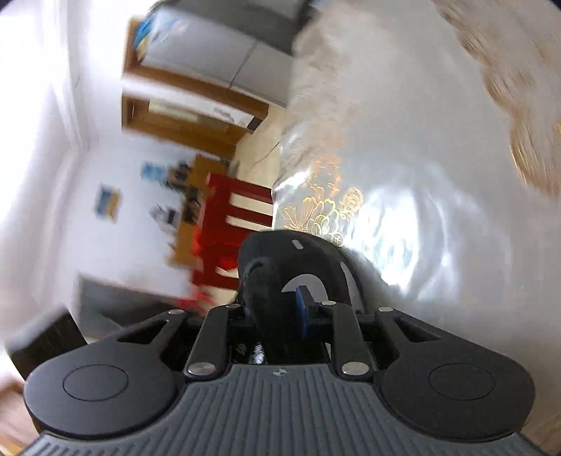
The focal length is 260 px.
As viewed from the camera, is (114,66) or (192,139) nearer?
(114,66)

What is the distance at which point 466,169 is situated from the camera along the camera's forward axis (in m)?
0.150

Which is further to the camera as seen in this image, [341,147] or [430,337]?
[341,147]

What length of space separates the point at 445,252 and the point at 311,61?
0.440 metres

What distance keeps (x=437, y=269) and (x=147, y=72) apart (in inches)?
131.61

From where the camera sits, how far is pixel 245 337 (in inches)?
3.57

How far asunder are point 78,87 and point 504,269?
387.5cm

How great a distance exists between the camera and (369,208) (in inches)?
9.22

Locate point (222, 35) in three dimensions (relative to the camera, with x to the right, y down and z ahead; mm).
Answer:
(-403, -1360, 1442)

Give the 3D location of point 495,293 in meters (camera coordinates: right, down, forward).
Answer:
(0.130, 0.038, 0.115)

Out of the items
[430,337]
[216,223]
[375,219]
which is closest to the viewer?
[430,337]

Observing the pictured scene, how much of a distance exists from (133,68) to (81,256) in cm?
263.5

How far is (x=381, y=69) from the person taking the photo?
9.87 inches

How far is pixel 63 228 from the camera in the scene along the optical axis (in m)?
2.887

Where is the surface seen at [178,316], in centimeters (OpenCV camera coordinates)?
(-3.5, 3.0, 8.3)

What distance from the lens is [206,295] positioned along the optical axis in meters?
3.555

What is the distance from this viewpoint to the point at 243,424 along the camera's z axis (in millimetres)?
41

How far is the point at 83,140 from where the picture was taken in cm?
306.5

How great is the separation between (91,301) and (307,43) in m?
3.877

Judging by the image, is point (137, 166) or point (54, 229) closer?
point (54, 229)

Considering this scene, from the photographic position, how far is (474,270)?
5.20 inches

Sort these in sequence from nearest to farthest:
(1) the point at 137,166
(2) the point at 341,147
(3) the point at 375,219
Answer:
(3) the point at 375,219
(2) the point at 341,147
(1) the point at 137,166

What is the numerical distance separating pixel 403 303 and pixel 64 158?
440.1cm
